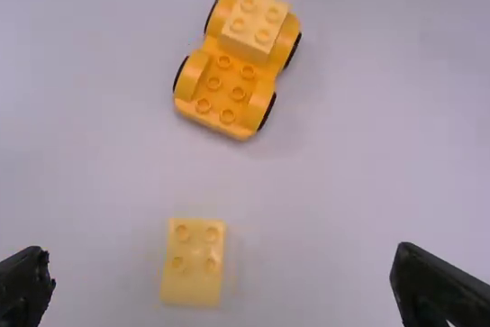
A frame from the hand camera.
Query: To reach the yellow car, which vertical direction in the picture must the block at (195, 240) travel?
Result: up
Query: Is the measured width of the block at (195, 240) below 2 centimetres?
Result: No.
